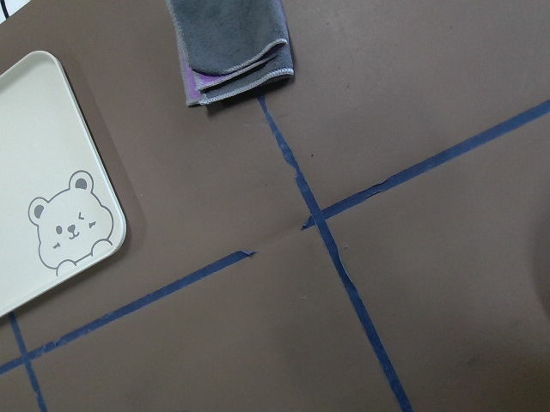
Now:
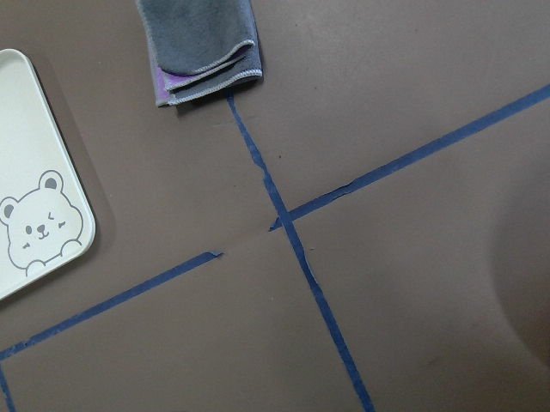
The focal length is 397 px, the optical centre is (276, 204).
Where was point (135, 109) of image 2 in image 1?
[165, 109]
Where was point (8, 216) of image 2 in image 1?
[38, 216]
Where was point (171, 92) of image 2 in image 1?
[202, 91]
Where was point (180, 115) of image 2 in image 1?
[210, 114]
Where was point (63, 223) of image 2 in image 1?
[93, 223]
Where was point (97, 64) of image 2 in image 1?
[127, 65]
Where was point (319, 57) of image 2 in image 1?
[351, 55]
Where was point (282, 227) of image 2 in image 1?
[315, 225]
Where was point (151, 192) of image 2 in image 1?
[182, 192]
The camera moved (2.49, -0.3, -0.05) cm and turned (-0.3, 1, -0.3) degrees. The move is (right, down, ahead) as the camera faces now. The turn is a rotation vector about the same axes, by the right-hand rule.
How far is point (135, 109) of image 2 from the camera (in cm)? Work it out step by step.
In image 1: (165, 109)
Lens distortion: small
Corrected for the turn = (165, 109) rotated by (0.3, -1, 0.3) degrees = (158, 106)
Parallax in x = 158 - 135 = 23 px
Pixels from centre = 158 - 276 = -118 px
Depth = (focal length * move right - pixels from centre * move ahead) / parallax = (397 * 2.49 - (-118) * (-0.05)) / 23 = (988.53 - 5.9) / 23 = 982.63 / 23 = 42.7 cm
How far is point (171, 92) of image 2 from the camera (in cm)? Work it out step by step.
In image 1: (202, 91)
Lens distortion: small
Corrected for the turn = (202, 91) rotated by (0.3, -1, 0.3) degrees = (195, 88)
Parallax in x = 195 - 171 = 24 px
Pixels from centre = 195 - 276 = -81 px
Depth = (focal length * move right - pixels from centre * move ahead) / parallax = (397 * 2.49 - (-81) * (-0.05)) / 24 = (988.53 - 4.05) / 24 = 984.48 / 24 = 41.0 cm
